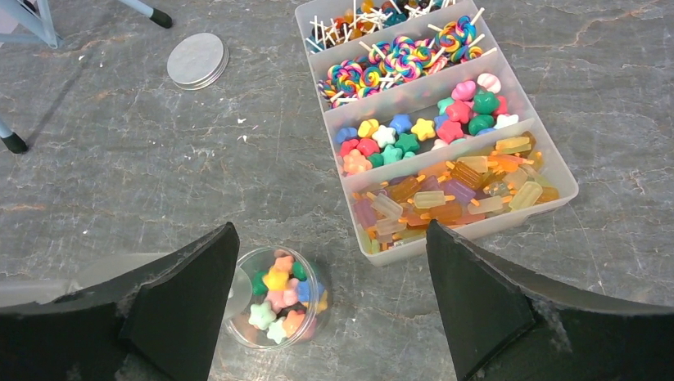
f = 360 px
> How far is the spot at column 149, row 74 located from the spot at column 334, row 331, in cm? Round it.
approx. 42cm
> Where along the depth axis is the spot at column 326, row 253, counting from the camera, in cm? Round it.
approx. 34cm
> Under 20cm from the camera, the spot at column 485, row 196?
nope
